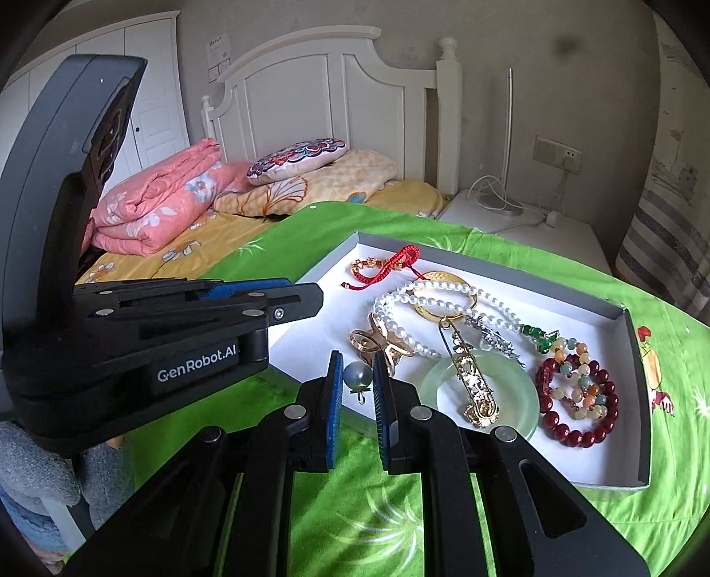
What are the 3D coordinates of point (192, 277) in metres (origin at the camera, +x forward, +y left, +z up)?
(0.576, 0.401, 0.039)

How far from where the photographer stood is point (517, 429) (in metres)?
0.122

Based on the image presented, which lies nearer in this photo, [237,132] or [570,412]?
[570,412]

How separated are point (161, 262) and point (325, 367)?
768 millimetres

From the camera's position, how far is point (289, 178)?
0.783m

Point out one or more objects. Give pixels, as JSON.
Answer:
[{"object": "gold clip", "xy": [377, 344]}]

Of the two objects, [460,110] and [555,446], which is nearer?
[555,446]

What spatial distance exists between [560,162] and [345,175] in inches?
28.53

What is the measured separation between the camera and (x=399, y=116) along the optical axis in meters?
0.818

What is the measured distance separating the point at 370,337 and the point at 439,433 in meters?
0.115

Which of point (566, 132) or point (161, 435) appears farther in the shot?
point (566, 132)

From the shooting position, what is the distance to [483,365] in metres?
0.162

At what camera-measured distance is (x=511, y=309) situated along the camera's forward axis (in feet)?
0.700

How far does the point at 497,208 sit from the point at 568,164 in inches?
13.16

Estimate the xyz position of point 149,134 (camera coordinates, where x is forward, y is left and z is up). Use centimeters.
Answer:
(127.1, 149.2, 114.1)

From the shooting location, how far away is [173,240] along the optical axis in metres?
0.796

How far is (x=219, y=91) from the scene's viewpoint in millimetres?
1165

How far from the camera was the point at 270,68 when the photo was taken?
2.947ft
